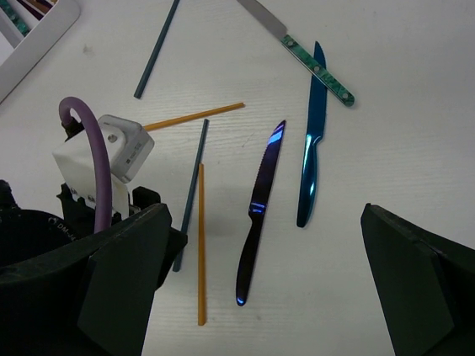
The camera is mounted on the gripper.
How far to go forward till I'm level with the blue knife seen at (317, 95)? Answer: That'd be 225 mm.
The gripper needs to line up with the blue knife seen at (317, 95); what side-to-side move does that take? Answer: About 60 mm right.
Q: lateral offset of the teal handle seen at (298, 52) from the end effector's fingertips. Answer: Probably 39 mm right.
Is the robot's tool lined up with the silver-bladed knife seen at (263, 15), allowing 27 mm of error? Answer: No.
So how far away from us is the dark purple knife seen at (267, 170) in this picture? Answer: I'd estimate 381 mm.
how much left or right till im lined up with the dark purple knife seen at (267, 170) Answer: Should be 4 mm right.
